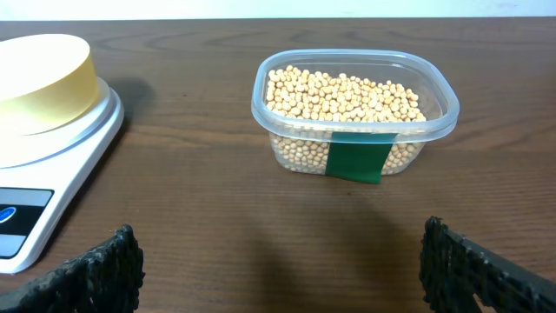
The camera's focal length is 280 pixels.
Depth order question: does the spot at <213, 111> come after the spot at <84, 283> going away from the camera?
Yes.

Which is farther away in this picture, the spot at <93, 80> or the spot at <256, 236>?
spot at <93, 80>

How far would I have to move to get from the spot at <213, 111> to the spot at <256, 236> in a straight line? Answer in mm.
169

